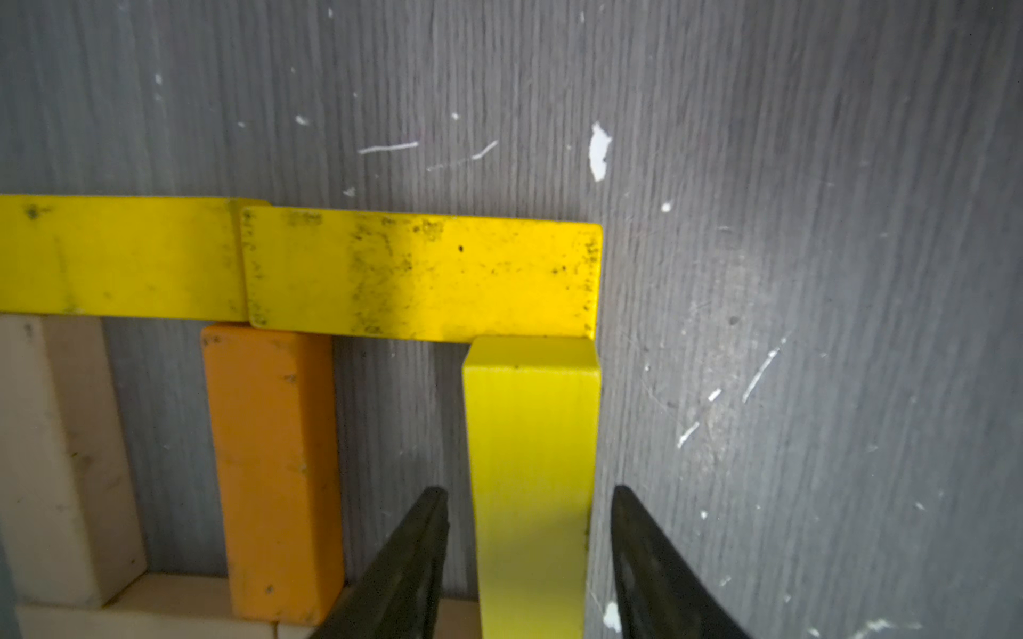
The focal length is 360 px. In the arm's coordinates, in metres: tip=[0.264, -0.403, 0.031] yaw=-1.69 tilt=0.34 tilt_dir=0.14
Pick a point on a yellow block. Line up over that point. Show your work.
Yellow block: at (531, 432)
Where the gripper would land: (520, 509)
Error right in the image: about 0.004 m
Error up in the image: about 0.028 m
Image right, in the arm's axes = (cos(yaw), sin(yaw)) = (cos(-1.69), sin(-1.69)) = (-0.119, -0.993)
Image up, in the arm's axes = (-sin(yaw), cos(yaw)) = (0.993, -0.119)
Move = error right * image right + error up * image up = 0.004 * (-0.119, -0.993) + 0.028 * (0.993, -0.119) = (0.027, -0.007) m
New position = tip + move = (0.264, -0.403) + (0.027, -0.007) = (0.291, -0.410) m
Distance to move = sqrt(0.027^2 + (-0.007)^2) = 0.028 m
Lined up before moving (within 0.02 m)? 0.028 >= 0.02, so no
